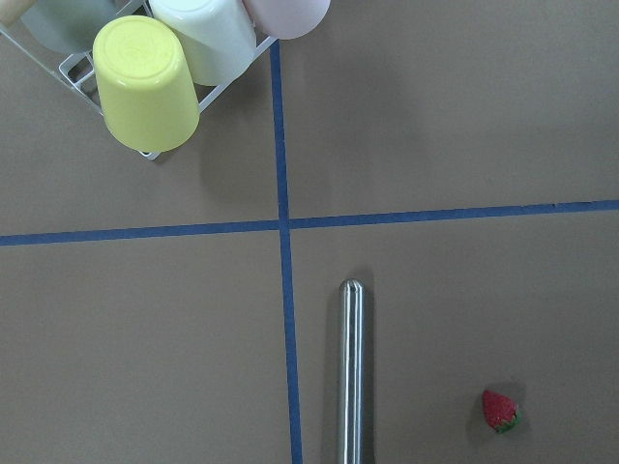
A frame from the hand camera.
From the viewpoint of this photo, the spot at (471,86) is 45.4 cm away.
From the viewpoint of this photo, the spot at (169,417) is 42.5 cm away.
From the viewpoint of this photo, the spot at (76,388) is 42.8 cm away.
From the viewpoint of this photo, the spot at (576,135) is 44.8 cm away.
